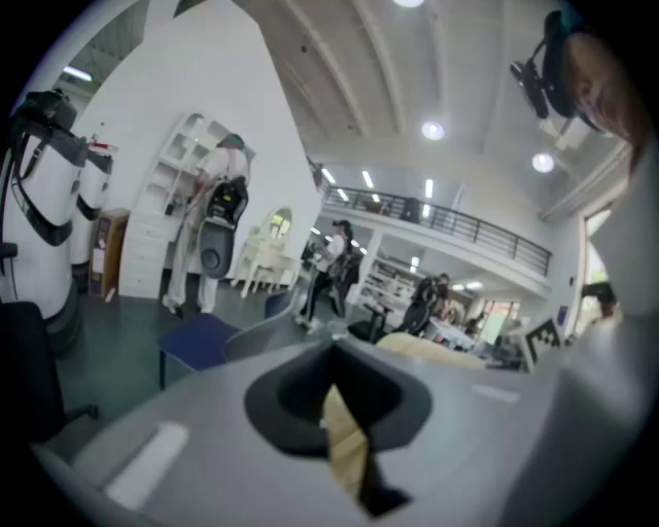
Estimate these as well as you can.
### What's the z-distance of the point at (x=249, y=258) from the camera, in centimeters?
It's about 205.7 centimeters away.

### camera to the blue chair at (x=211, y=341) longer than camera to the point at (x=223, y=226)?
No

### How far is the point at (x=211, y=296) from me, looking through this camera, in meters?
1.265 meters from the camera.

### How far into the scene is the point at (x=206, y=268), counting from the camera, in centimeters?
Roughly 101.6 centimeters from the viewpoint.

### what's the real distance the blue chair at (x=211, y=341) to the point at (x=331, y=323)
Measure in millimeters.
2026 millimeters

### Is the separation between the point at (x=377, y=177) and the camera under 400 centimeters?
No

